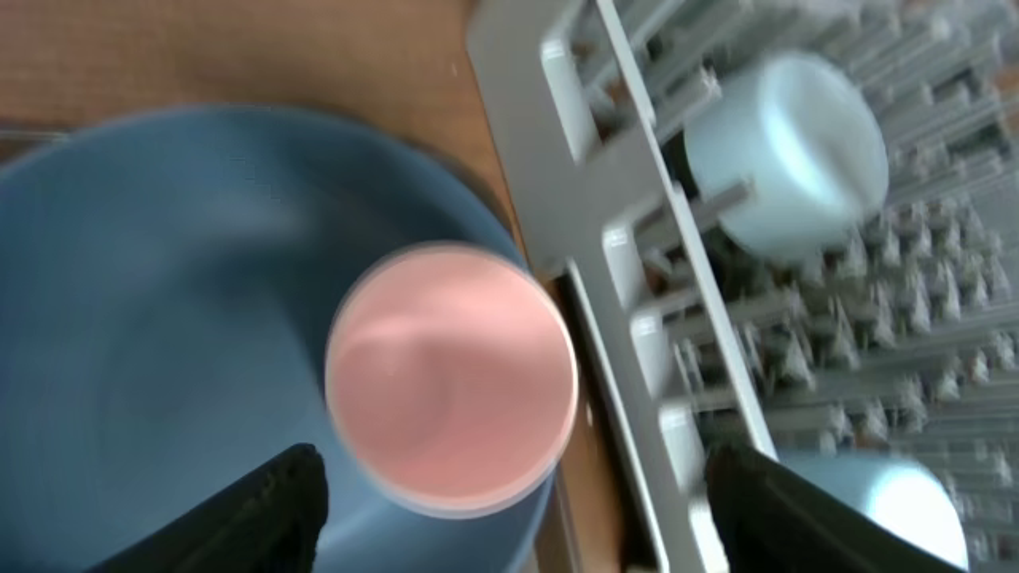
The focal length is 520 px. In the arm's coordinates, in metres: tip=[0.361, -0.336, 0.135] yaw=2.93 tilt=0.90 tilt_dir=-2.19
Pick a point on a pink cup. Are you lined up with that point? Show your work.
Pink cup: pixel (451, 363)
Going straight down, the gripper lands at: (421, 469)
Offset right in the image ≈ 0.009 m
Offset up in the image ≈ 0.031 m
Image right, in the arm's axes = (cos(yaw), sin(yaw)) = (cos(2.93), sin(2.93)) = (-0.978, 0.210)
Image up, in the arm's axes = (-sin(yaw), cos(yaw)) = (-0.210, -0.978)
Move = offset right × image right + offset up × image up = 0.009 × (-0.978, 0.210) + 0.031 × (-0.210, -0.978) = (-0.015, -0.028) m
Goal = tip + move = (0.361, -0.336) + (-0.015, -0.028) = (0.346, -0.364) m
Length of the move = √((-0.015)² + (-0.028)²) = 0.032 m
Lined up (within 0.02 m)? 0.032 ≥ 0.02, so no
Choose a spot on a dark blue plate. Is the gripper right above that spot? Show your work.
Dark blue plate: pixel (199, 222)
Going straight down, the gripper lands at: (421, 469)
Offset right in the image ≈ -0.074 m
Offset up in the image ≈ 0.091 m
Image right, in the arm's axes = (cos(yaw), sin(yaw)) = (cos(2.93), sin(2.93)) = (-0.978, 0.210)
Image up, in the arm's axes = (-sin(yaw), cos(yaw)) = (-0.210, -0.978)
Move = offset right × image right + offset up × image up = -0.074 × (-0.978, 0.210) + 0.091 × (-0.210, -0.978) = (0.053, -0.105) m
Goal = tip + move = (0.361, -0.336) + (0.053, -0.105) = (0.414, -0.441) m
Length of the move = √(0.053² + (-0.105)²) = 0.118 m
Lined up (within 0.02 m)? 0.118 ≥ 0.02, so no
